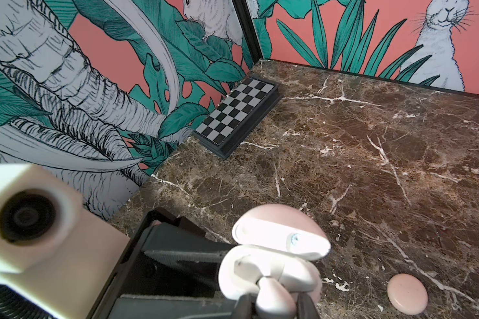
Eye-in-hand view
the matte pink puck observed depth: 11.9 in.
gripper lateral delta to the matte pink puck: 7.5 in to the right.
